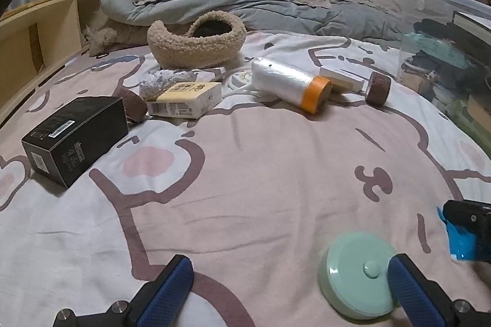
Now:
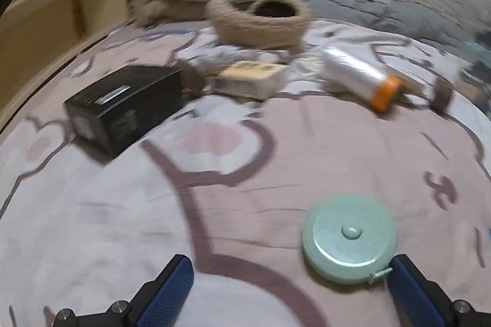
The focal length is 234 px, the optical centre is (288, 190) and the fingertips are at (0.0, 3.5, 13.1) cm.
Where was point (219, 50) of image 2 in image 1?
[158, 75]
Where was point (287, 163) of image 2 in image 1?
[214, 176]
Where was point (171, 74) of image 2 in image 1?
[111, 105]
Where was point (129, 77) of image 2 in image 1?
[76, 110]
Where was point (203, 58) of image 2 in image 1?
[145, 85]
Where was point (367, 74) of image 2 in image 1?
[296, 80]
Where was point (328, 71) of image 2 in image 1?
[258, 83]
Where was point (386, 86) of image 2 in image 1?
[315, 88]
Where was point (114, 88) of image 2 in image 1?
[63, 122]
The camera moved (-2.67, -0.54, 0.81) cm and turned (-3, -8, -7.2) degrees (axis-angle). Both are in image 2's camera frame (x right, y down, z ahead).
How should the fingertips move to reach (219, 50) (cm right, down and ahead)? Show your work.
Same point in image 1: (158, 75)
Lens distortion: too large to triangulate
Depth by eye ≈ 24.4 cm
Right of the camera ≈ -8.6 cm
Down from the camera ≈ -17.5 cm
From the fingertips = (right, down, depth) − fingertips = (-8.6, -17.5, 24.4) − (0.0, 3.5, 13.1) = (-8.6, -21.0, 11.3) cm
Between the fingers? no
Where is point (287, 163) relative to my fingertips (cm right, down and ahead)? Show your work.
Same point in image 1: (214, 176)
Lens distortion: small
Without the rotation = (214, 176) rotated by (3, 8, 7.2) degrees = (251, 157)
Shift in x = 251 − 287 = -36 px
Pixels from centre = 251 − 288 = -37 px
Depth = (focal length × move right − pixels from centre × move ahead) ÷ shift = (234 × (-2.67) − (-37) × 0.81) ÷ (-36) = (-624.78 − (-29.97)) ÷ (-36) = -594.81 ÷ (-36) = 16.5 cm
Right of the camera = (x − centre x) × depth ÷ focal length = (287 − 288) × 16.5 ÷ 234 = -0.1 cm
Down from the camera = (y − centre y) × depth ÷ focal length = (163 − 190) × 16.5 ÷ 234 = -1.9 cm
From the fingertips = (right, down, depth) − fingertips = (-0.1, -1.9, 16.5) − (0.0, 3.5, 13.1) = (-0.1, -5.4, 3.4) cm
Between the fingers? no
